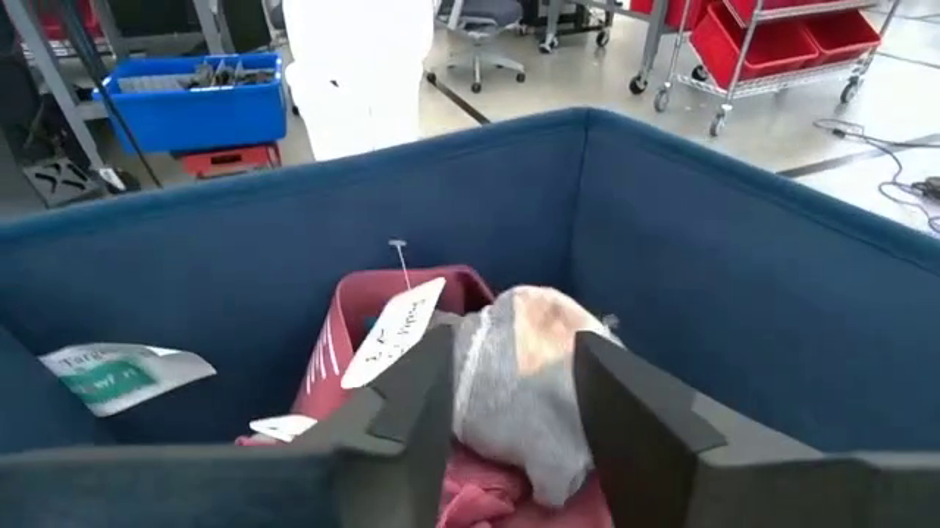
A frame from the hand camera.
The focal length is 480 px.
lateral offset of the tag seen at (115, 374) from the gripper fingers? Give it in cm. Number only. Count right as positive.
-15.2

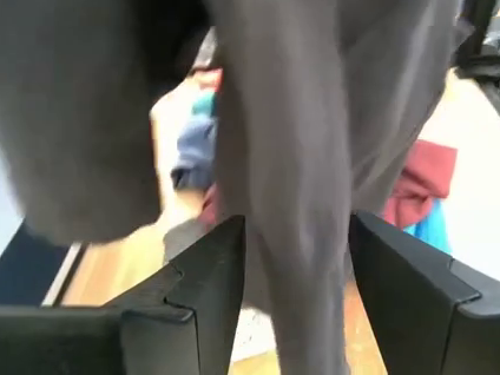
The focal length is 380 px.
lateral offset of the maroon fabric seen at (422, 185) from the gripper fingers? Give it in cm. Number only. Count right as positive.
13.5

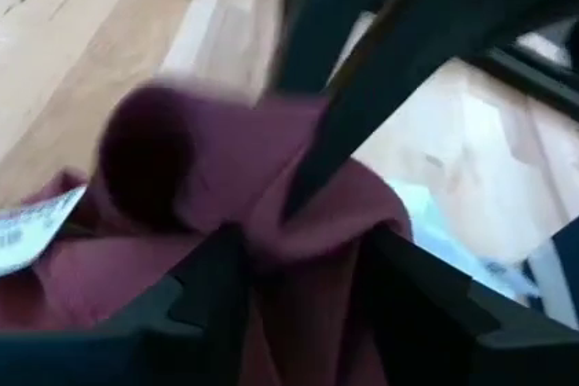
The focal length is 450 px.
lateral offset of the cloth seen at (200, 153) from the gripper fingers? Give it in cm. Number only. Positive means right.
-2.4

